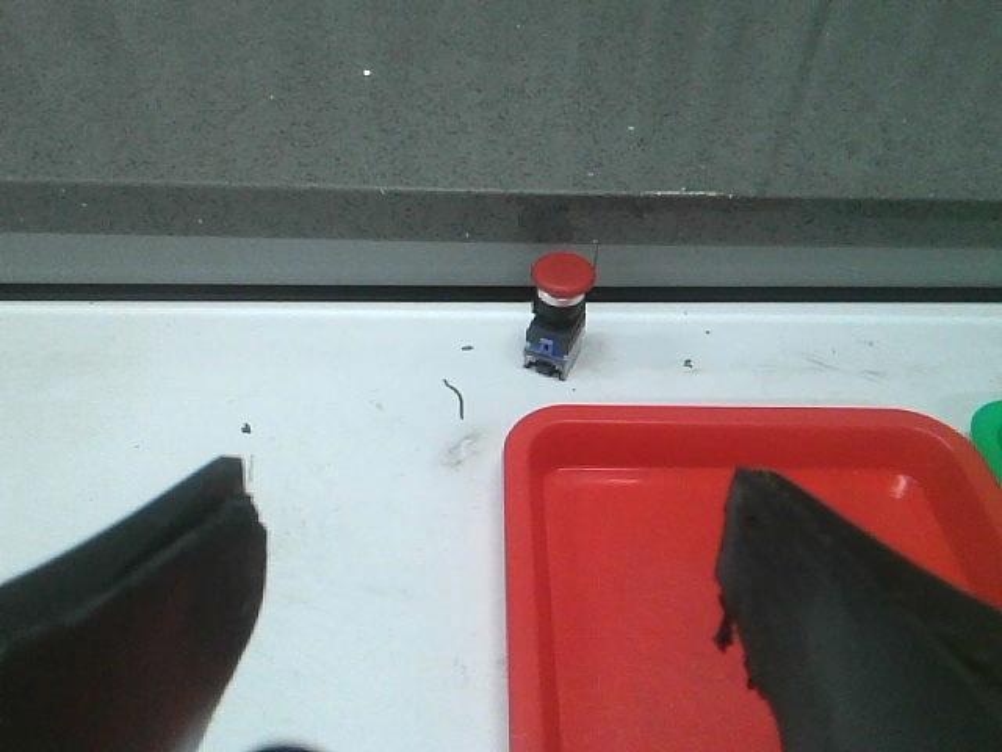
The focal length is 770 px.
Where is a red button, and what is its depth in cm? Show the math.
Pixel: (565, 274)
Edges: (533, 275), (595, 275)
Size in pixels = 595 - 533 = 62 px
True size ≈ 3.7 cm
Depth = focal length · true size / size in pixels = 770 · 3.7 / 62 = 46.0 cm
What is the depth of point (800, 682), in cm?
8.8
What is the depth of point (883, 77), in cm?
59.7
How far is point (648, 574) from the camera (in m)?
0.392
